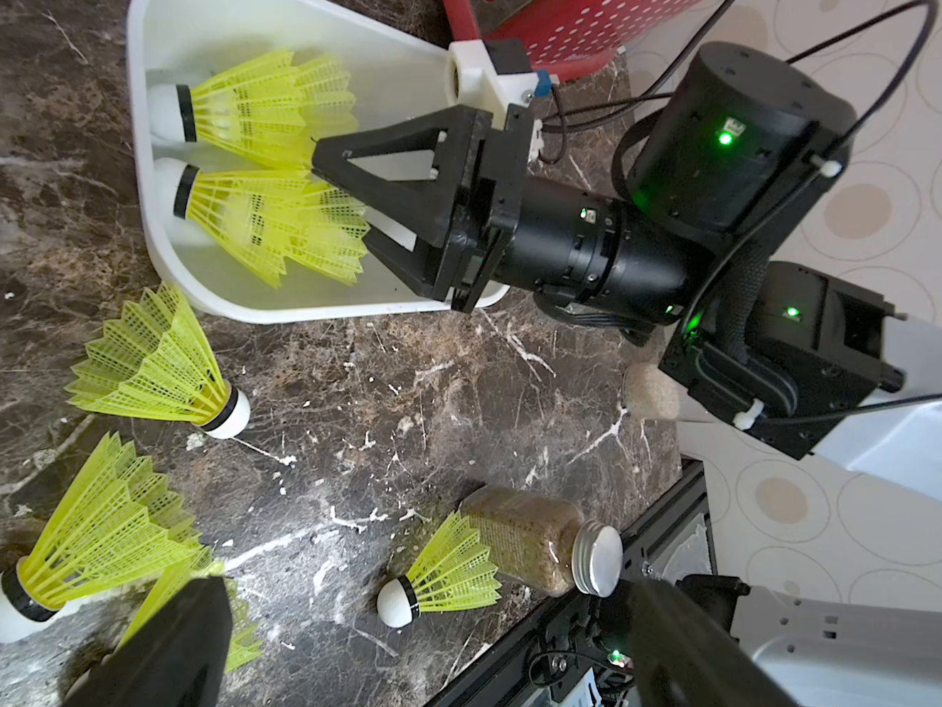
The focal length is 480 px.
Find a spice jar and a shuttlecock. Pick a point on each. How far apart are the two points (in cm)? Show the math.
Spice jar: at (554, 550), depth ≈ 31.8 cm
Shuttlecock: at (450, 580), depth ≈ 32.2 cm
Difference across the image ≈ 7.2 cm
Depth difference = 32.2 − 31.8 = 0.4 cm
Total distance = √(difference across the image² + depth difference²) = √(7.2² + 0.4²) = 7.2 cm
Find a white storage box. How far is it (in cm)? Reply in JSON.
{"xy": [213, 14], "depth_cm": 24.2}
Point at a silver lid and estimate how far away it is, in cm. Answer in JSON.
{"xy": [597, 550], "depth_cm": 30.8}
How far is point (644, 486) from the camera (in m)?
0.59
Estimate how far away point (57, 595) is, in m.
0.20
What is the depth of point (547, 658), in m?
0.43
